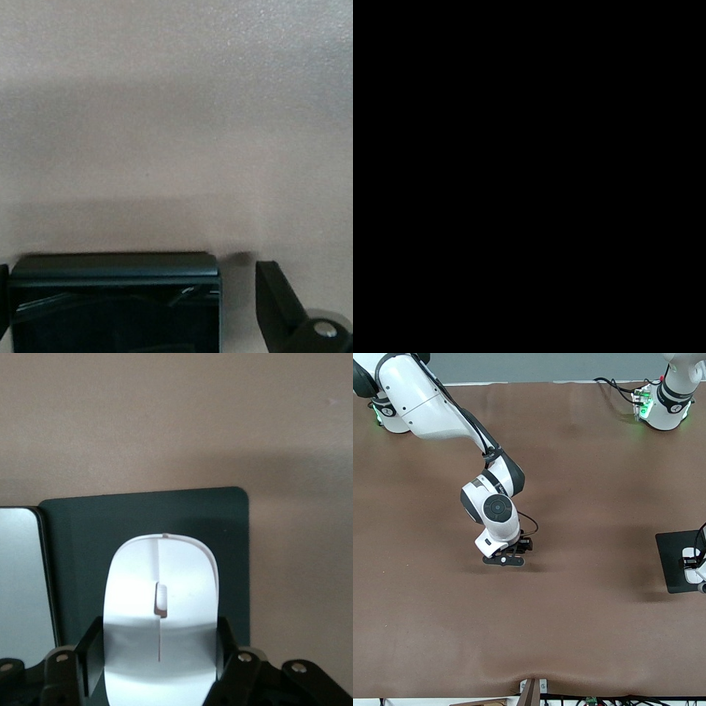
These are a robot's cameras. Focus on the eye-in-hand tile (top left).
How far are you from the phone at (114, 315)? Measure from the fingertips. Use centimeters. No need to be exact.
Around 3 cm to the phone at (114, 315).
